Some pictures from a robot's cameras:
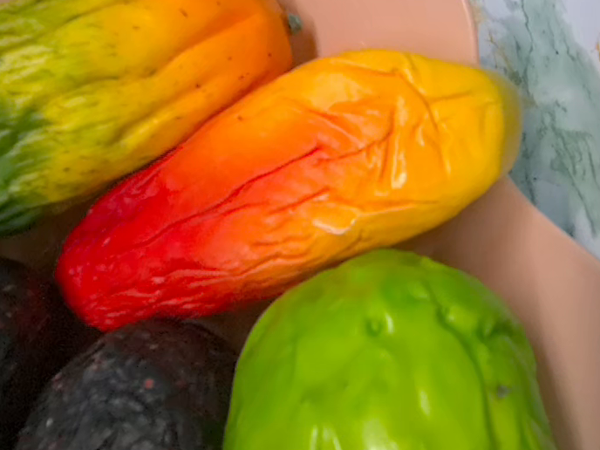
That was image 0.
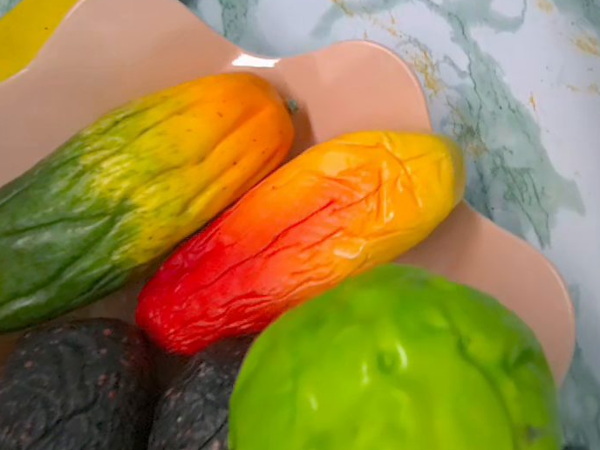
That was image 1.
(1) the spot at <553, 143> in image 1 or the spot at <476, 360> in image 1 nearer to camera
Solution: The spot at <476, 360> in image 1
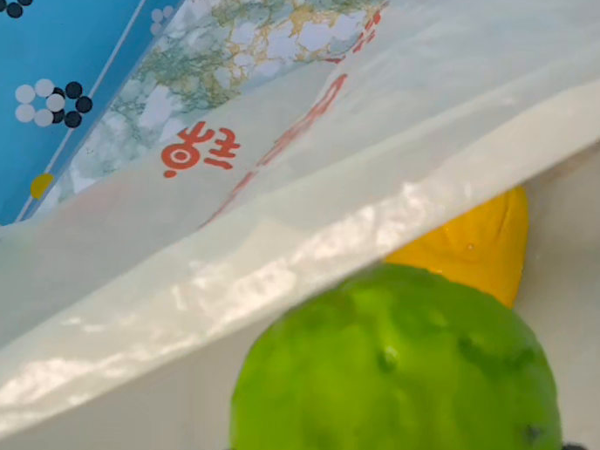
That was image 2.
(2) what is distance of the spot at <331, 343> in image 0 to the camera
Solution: ~9.7cm
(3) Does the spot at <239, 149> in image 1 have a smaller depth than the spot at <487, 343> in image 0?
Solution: Nope
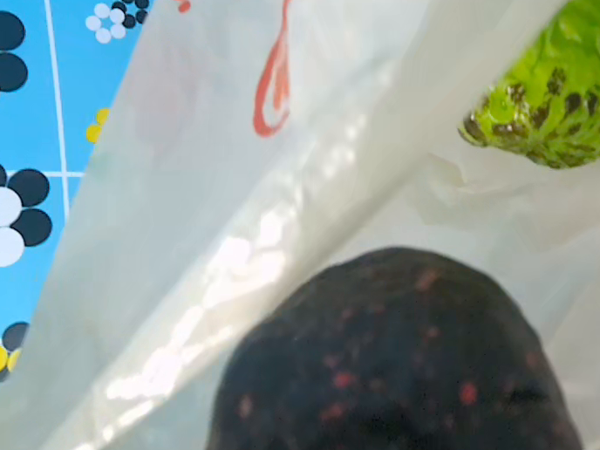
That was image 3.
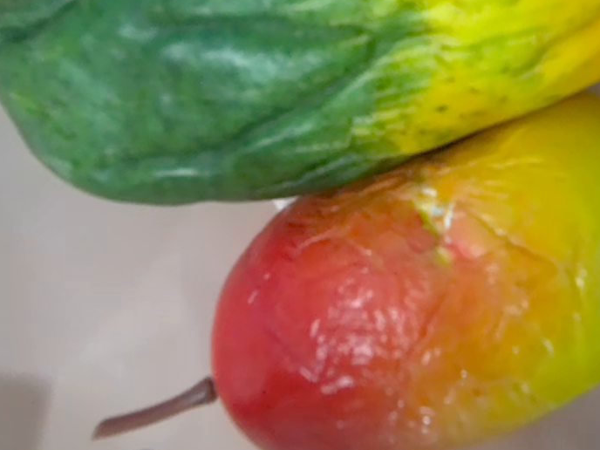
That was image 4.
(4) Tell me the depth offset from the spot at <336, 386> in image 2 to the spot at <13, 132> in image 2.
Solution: ~54.6cm
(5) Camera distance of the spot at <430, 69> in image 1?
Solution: ~28.0cm
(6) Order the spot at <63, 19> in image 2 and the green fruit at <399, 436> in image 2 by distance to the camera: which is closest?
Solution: The green fruit at <399, 436> in image 2
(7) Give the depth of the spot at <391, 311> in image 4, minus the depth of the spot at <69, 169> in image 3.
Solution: -54.1cm
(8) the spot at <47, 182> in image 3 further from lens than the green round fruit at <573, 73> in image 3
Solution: Yep
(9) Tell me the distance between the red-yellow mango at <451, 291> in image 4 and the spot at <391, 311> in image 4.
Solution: ~0.9cm
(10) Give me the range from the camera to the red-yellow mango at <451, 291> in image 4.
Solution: ~8.2cm
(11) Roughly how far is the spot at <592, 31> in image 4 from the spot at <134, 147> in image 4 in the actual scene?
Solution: ~6.4cm
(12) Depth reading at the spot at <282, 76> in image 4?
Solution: ~7.5cm
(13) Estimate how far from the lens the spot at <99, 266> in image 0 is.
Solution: ~15.1cm
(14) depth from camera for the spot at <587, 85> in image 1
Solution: ~27.8cm
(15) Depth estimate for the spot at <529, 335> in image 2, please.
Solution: ~8.7cm
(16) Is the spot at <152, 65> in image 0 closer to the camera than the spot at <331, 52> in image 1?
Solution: Yep
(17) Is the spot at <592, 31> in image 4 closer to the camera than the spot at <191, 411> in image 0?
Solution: Yep
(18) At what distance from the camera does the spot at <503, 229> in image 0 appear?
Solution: ~13.9cm
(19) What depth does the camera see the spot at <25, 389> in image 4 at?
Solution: ~13.0cm
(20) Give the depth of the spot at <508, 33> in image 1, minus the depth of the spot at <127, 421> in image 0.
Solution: 16.0cm
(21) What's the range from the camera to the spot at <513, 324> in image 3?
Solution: ~7.8cm
